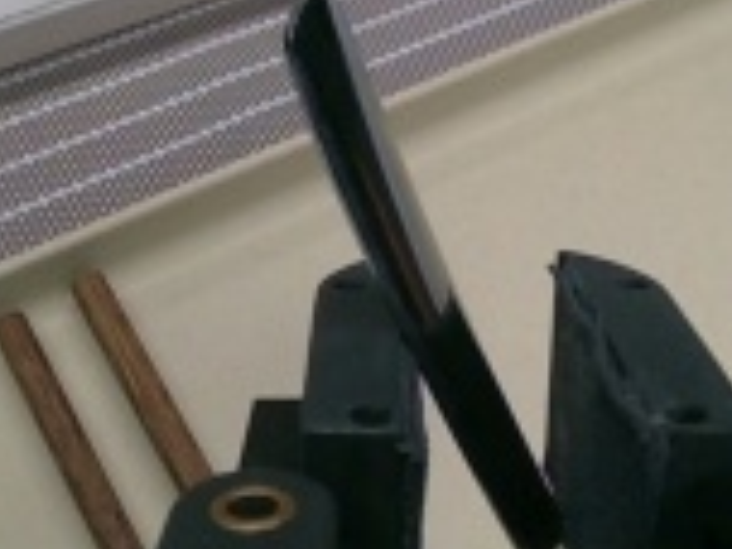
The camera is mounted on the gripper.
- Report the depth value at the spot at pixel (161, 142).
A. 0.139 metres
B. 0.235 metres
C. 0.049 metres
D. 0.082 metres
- B. 0.235 metres
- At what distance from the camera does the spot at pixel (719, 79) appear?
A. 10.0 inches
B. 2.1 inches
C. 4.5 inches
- A. 10.0 inches
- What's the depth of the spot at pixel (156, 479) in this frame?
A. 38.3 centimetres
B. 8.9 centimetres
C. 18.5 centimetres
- C. 18.5 centimetres
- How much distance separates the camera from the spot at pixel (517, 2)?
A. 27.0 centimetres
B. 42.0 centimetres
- A. 27.0 centimetres
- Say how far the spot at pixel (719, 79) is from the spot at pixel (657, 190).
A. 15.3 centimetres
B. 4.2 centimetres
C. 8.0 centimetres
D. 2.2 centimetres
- B. 4.2 centimetres
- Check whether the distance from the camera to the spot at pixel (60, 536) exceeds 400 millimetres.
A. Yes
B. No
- B. No
